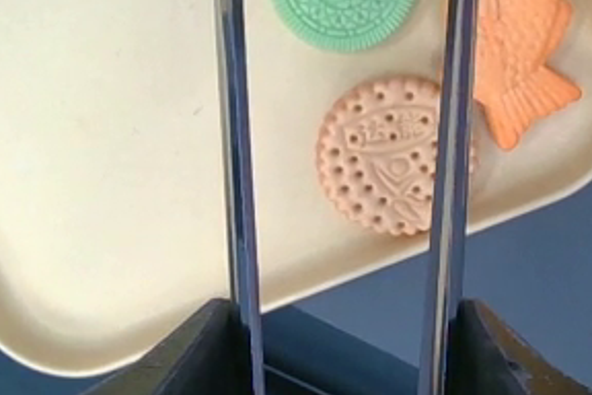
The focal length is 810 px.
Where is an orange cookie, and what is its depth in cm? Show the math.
Pixel: (523, 17)
Edge pixels: (478, 39), (566, 30)
Size in pixels = √((566 − 478)² + (39 − 30)²) = 88 px
Physical size ≈ 2.6 cm
Depth = focal length × physical size / size in pixels = 810 × 2.6 / 88 = 23.9 cm
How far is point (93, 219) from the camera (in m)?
0.26
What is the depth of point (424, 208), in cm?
24.2
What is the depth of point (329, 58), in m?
0.24
